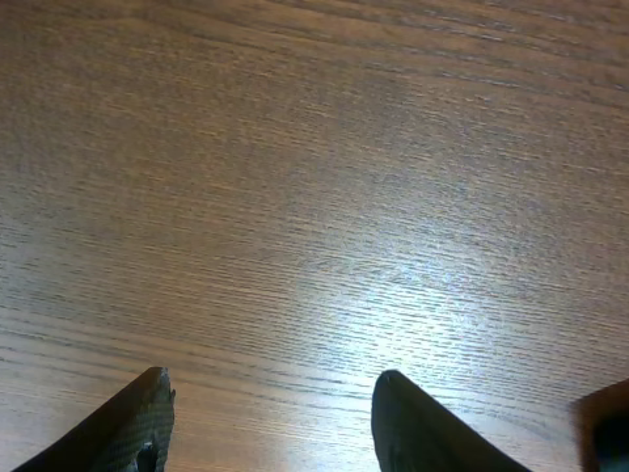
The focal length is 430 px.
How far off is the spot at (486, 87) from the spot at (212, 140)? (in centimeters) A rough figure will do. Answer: 10 centimeters
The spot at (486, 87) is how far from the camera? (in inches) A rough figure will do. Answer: 6 inches
